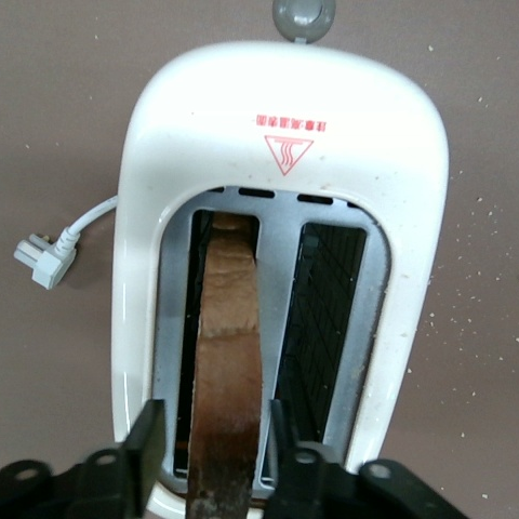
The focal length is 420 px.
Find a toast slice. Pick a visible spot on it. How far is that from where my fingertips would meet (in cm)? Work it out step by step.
Where the fingertips would meet: at (216, 422), depth ≈ 16.4 cm
Toast slice: at (228, 356), depth ≈ 12.0 cm
Ahead = object depth − fingertip depth = 12.0 − 16.4 = -4.4 cm
Right of the fingertips ≈ 0.6 cm
Down from the fingertips ≈ -3.6 cm
Straight-line distance = √(ahead² + right² + down²) = √((-4.4)² + 0.6² + (-3.6)²) = 5.7 cm
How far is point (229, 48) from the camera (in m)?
0.14
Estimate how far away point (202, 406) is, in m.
0.11
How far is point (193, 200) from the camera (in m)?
0.15
